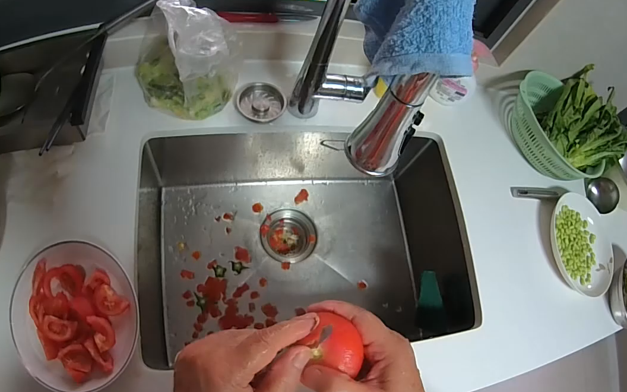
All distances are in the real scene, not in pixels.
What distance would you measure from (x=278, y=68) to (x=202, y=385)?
0.590 metres

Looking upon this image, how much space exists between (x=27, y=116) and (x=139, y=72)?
260mm

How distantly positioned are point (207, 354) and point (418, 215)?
64.6 cm

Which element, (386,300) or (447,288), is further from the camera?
(386,300)

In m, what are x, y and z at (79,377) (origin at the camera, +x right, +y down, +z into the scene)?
(-0.316, 0.229, 0.368)

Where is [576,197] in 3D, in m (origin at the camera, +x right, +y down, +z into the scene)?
(0.600, -0.019, 0.680)

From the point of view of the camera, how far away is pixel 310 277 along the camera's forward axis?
76.8cm

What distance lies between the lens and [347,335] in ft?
0.898

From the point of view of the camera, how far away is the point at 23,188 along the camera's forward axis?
20.06 inches

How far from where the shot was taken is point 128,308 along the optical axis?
426 millimetres

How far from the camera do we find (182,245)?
74.7cm

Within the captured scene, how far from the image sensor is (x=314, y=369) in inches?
10.26

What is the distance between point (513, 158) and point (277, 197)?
537 mm

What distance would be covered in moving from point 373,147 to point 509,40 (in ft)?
1.986

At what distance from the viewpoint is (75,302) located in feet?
1.328

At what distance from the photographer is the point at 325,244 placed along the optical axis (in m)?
0.804

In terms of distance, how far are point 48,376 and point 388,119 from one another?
53.4cm

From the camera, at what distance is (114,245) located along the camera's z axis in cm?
47.8

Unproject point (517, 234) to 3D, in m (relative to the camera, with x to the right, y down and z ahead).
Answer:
(0.406, 0.065, 0.643)
